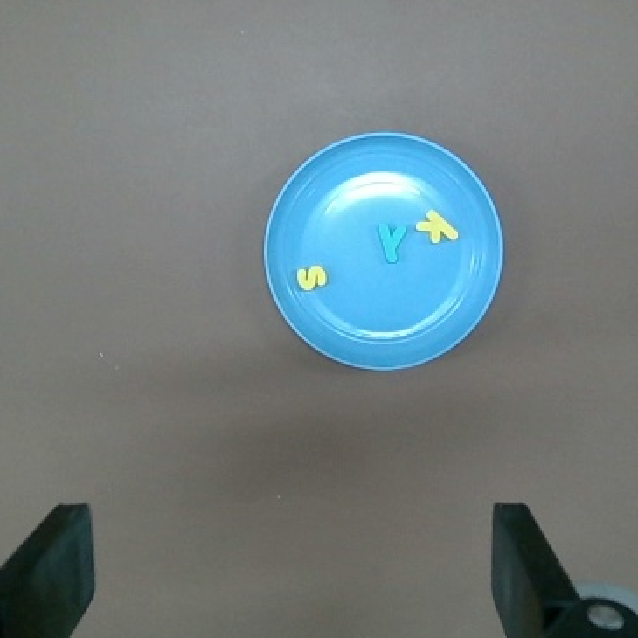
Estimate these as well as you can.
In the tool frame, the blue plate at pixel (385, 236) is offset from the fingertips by 0.050 meters right, 0.048 meters up and 0.417 meters forward.
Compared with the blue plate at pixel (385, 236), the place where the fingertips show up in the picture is lower.
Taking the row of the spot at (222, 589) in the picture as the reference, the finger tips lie above it.
